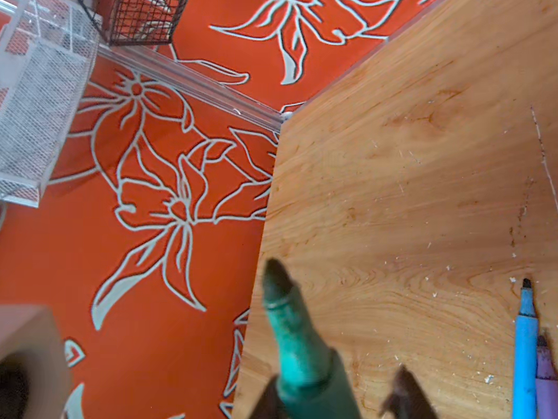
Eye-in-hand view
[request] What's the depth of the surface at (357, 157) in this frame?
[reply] about 50.0 centimeters
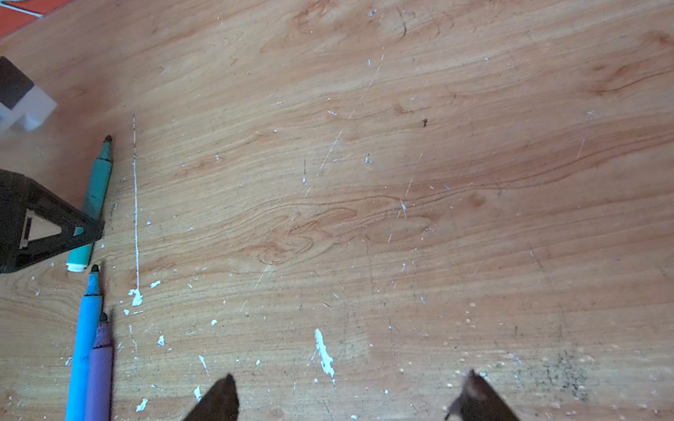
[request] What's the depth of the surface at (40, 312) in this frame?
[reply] about 34.1 centimeters
